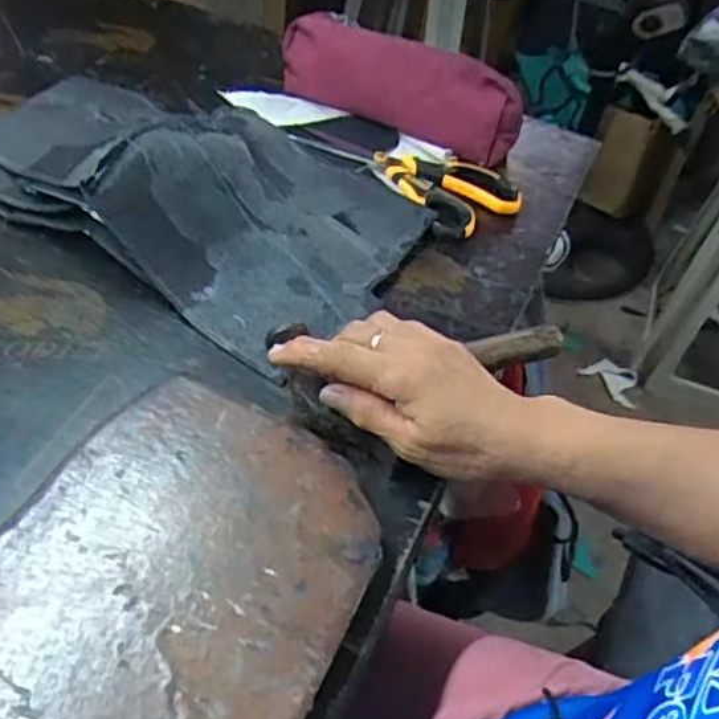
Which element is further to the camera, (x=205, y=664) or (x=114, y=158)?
(x=114, y=158)

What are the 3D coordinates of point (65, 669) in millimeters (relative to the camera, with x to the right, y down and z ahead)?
(-128, 134, 334)

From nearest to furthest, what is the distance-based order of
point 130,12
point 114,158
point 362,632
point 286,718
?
point 286,718
point 362,632
point 114,158
point 130,12

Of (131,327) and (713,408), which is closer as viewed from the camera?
(131,327)

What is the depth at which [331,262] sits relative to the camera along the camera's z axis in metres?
0.533

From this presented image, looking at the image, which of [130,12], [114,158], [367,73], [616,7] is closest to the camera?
[114,158]

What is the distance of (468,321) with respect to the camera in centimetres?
53.2

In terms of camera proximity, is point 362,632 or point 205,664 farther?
point 362,632

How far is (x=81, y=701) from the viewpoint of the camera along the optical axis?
326 mm

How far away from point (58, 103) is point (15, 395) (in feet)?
0.974

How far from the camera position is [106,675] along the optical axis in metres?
0.334

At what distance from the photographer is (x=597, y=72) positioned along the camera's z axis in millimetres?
1411

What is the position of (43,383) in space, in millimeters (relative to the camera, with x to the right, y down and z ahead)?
(-193, 15, 467)

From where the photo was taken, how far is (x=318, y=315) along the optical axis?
0.508 m

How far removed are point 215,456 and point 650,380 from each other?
1.208m

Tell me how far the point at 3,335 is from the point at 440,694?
1.133ft

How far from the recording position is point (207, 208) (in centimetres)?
51.7

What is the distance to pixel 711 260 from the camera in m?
1.277

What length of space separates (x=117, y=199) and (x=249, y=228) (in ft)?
0.292

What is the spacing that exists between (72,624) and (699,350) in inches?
56.89

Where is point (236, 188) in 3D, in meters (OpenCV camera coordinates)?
(-0.087, -0.121, 0.540)

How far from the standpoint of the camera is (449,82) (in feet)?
2.098

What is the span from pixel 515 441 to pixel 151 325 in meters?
0.250
